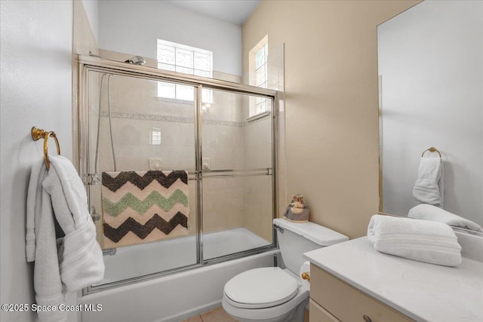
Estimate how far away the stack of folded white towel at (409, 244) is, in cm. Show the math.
Endpoints: (367, 231), (461, 247)
Real size ≈ 36.3 cm
Size in the image = √((461 − 367)² + (247 − 231)²) = 95 px
Focal length ≈ 210 px
Distance = focal length × real size ÷ size in the image = 210 × 36.3 ÷ 95 = 80.2 cm
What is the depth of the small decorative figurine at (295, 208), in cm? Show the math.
Endpoints: (297, 194), (296, 222)
Real size ≈ 21.2 cm
Size in the image = √((297 − 296)² + (222 − 194)²) = 28 px
Distance = focal length × real size ÷ size in the image = 210 × 21.2 ÷ 28 = 159.0 cm
